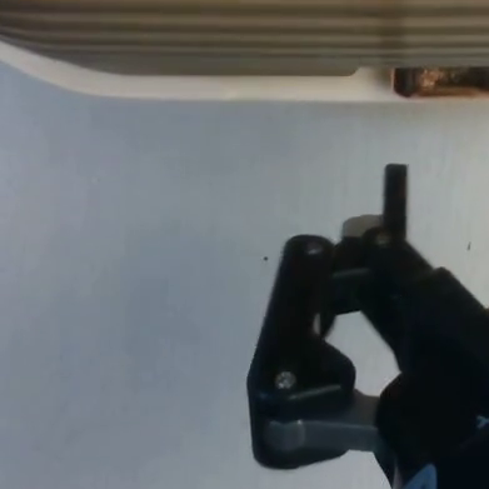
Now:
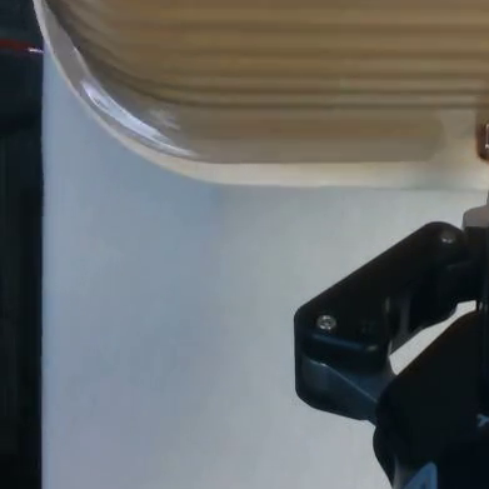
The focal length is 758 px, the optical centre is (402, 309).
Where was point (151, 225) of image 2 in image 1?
[56, 131]
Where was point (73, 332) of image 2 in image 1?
out of view
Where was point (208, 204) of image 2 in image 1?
[122, 102]
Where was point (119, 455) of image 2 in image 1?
[51, 405]
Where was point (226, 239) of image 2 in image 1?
[149, 146]
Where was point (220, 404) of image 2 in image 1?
[161, 344]
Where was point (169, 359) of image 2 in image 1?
[95, 293]
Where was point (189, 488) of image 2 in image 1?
[135, 439]
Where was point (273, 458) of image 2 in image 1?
[227, 404]
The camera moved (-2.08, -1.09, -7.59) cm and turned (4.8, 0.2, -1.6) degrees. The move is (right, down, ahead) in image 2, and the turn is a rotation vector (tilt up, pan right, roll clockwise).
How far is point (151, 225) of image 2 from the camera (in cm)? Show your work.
In image 1: (56, 131)
Lens distortion: small
With the camera's turn undone = (56, 131) rotated by (-4.8, -0.2, 1.6) degrees = (63, 187)
Disparity in x = 63 - 151 = -88 px
Pixels from centre = 63 - 402 = -339 px
Depth = (focal length × move right - pixels from centre × move ahead) / disparity = (758 × (-2.08) - (-339) × (-7.59)) / (-88) = (-1576.64 - 2573.01) / (-88) = -4149.65 / (-88) = 47.2 cm
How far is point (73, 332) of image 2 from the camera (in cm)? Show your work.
In image 1: out of view, so can't triangulate
Depth by eye ≈ 50.7 cm
